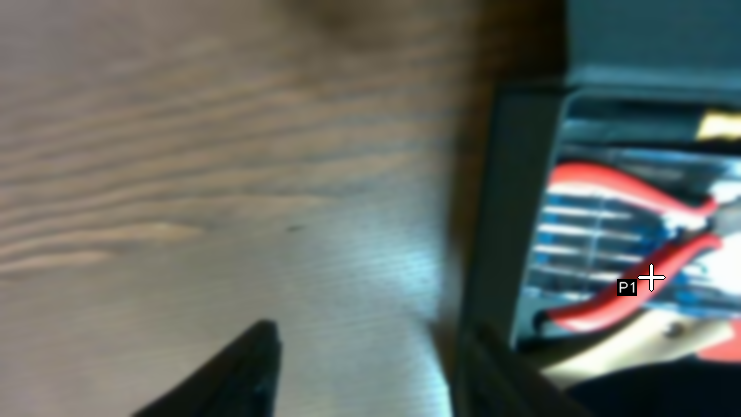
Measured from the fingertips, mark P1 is 0.138 m away.
